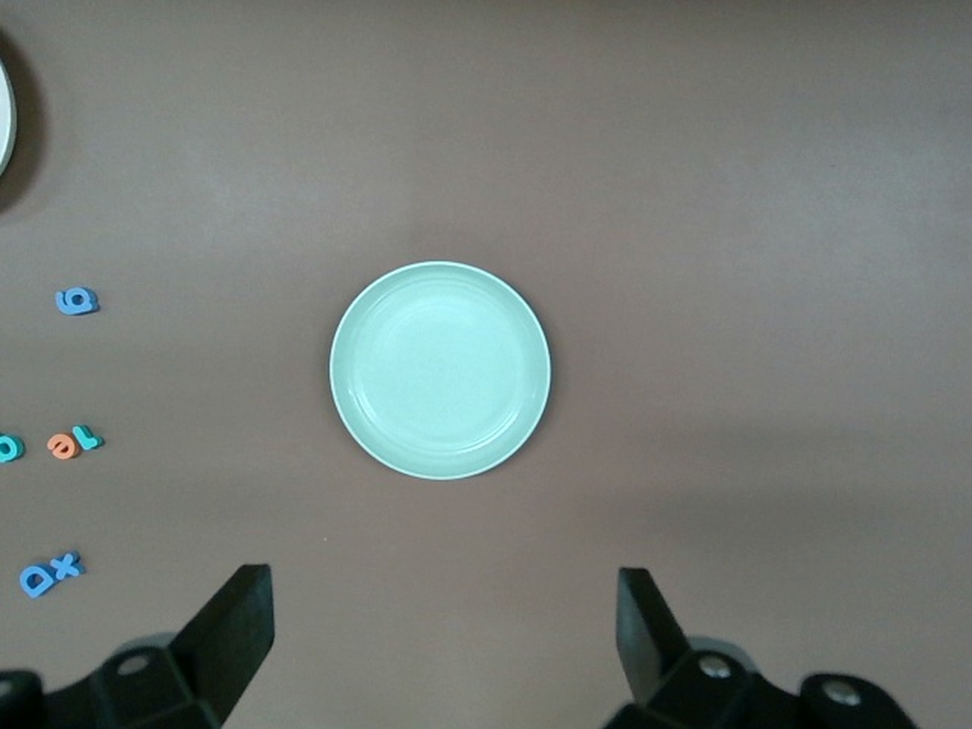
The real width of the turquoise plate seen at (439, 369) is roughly 19.7 cm.
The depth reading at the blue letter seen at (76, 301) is 55.2 cm.
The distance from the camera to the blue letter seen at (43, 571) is 58.6 cm.
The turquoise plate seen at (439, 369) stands 2.1 cm high.
